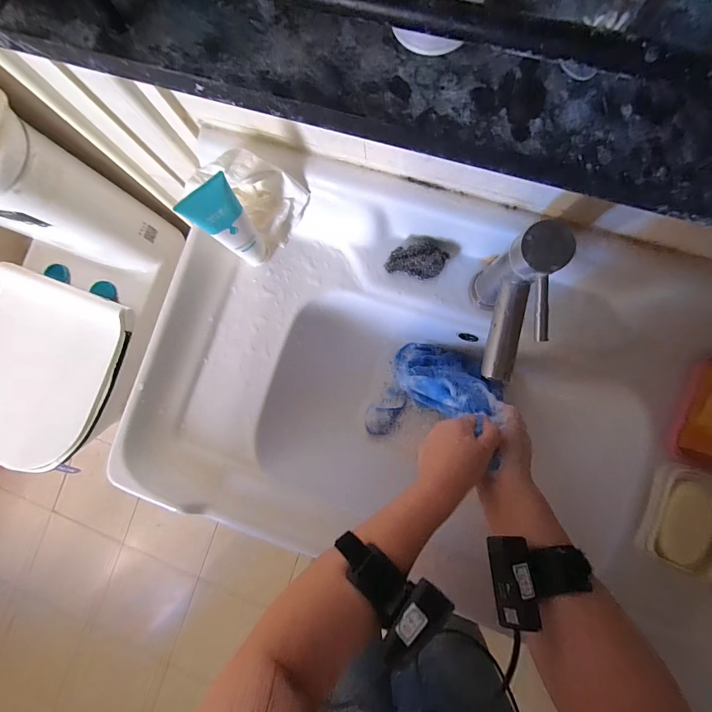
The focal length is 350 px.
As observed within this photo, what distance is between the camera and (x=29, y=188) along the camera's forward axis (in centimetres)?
52.4

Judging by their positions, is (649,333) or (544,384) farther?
(544,384)

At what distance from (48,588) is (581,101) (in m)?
1.949

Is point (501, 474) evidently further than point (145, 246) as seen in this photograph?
No

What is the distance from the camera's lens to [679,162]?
16.0cm

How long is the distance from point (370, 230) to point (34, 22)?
13.20 inches

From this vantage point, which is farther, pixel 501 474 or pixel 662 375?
pixel 662 375

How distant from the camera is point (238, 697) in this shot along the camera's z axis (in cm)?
25.2

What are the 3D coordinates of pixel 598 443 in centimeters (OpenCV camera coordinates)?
(33.4, 12.1, 47.8)

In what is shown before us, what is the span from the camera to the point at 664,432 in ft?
1.383

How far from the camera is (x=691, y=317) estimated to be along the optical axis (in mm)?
402

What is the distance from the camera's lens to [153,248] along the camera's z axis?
82.1 cm

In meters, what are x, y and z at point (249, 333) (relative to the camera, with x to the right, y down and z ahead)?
(-0.152, -0.031, 0.494)

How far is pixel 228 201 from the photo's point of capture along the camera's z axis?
369mm

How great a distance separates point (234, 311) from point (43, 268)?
2.401 feet

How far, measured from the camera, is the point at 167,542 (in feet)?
4.209

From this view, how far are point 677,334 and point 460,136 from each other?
42.3 centimetres

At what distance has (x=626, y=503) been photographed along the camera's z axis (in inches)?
17.49

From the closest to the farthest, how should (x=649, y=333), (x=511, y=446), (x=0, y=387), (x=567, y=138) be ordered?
(x=567, y=138), (x=511, y=446), (x=649, y=333), (x=0, y=387)

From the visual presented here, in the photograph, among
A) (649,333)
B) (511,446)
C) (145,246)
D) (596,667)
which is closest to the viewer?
(596,667)

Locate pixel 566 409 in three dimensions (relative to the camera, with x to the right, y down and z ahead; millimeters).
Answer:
(310, 79, 513)

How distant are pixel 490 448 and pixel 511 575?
0.374 ft

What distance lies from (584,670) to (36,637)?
6.167 ft
